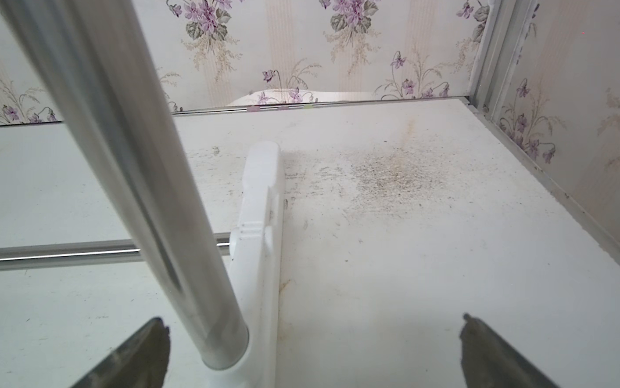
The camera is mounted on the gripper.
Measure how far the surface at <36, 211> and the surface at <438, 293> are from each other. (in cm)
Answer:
39.2
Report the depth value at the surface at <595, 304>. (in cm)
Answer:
21.6
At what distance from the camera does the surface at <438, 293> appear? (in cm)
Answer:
22.6
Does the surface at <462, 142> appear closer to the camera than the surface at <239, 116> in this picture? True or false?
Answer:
true
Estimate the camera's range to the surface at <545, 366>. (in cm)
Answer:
19.0
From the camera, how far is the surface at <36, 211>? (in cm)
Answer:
30.9
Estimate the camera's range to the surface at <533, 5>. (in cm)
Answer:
37.5
